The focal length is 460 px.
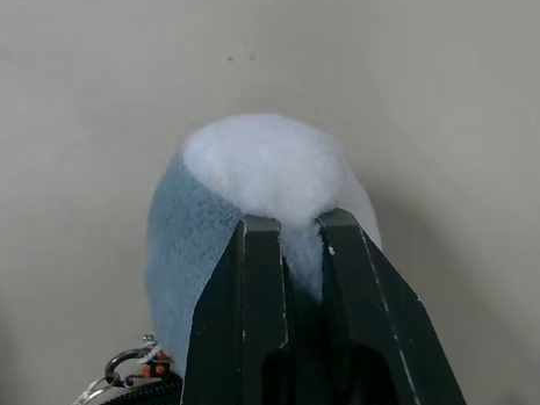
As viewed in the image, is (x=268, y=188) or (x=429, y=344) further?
(x=268, y=188)

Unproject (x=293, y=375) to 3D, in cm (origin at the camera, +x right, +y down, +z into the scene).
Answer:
(0.3, 2.4, 6.5)

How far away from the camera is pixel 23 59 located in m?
0.18

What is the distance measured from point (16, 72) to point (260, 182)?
0.14 m

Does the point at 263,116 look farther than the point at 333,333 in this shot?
Yes

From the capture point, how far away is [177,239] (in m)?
0.10

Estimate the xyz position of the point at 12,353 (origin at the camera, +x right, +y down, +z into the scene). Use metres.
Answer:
(-0.085, 0.050, 0.149)

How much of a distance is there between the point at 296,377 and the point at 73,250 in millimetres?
114

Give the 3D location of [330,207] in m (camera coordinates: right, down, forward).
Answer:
(0.012, 0.001, 0.093)

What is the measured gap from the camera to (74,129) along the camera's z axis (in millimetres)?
173

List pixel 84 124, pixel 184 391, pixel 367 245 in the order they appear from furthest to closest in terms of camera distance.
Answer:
1. pixel 84 124
2. pixel 367 245
3. pixel 184 391

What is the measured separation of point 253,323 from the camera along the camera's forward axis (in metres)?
0.07

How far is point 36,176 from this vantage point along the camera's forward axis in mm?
166

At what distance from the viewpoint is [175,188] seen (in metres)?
0.11

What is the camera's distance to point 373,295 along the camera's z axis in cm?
7.1

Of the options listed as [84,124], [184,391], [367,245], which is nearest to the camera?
[184,391]

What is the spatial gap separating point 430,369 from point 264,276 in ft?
0.08

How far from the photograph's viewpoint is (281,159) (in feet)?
0.32

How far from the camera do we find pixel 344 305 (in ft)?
0.23

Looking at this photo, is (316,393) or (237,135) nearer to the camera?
(316,393)

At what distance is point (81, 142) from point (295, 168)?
11.0 centimetres

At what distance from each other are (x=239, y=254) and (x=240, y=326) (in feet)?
0.05

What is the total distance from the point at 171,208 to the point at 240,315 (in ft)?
0.15
